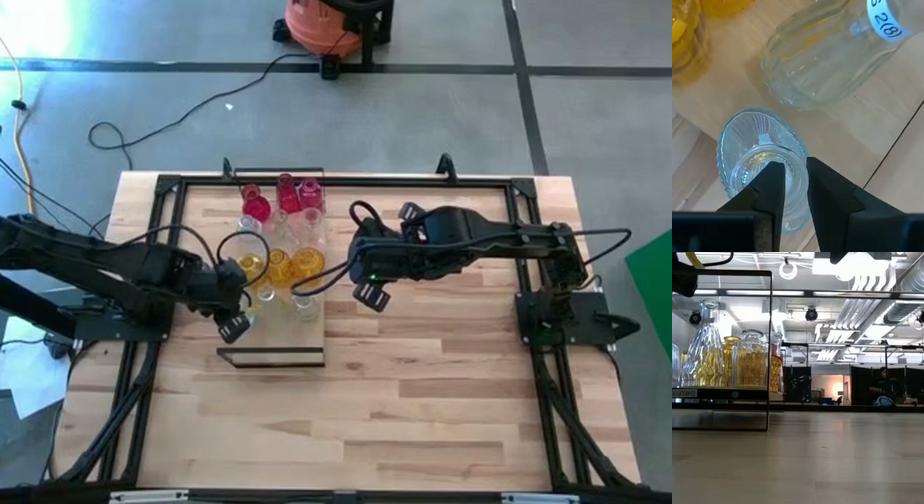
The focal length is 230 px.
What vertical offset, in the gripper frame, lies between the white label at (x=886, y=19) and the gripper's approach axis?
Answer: Up 6.4 cm
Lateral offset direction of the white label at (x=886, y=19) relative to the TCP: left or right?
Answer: Right
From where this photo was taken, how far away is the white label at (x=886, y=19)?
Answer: Around 7.4 cm
